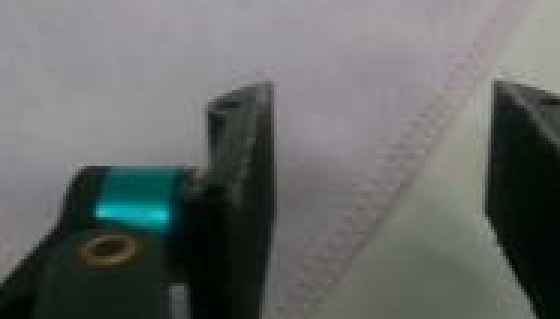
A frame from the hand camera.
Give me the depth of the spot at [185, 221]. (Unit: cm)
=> Roughly 7.5 centimetres
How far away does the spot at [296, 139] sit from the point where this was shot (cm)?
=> Roughly 12.9 centimetres
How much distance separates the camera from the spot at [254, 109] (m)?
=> Roughly 0.095 metres
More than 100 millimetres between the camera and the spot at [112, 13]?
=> Yes
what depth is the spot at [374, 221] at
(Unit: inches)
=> Roughly 4.8 inches
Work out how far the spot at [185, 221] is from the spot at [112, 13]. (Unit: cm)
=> Roughly 8.7 centimetres
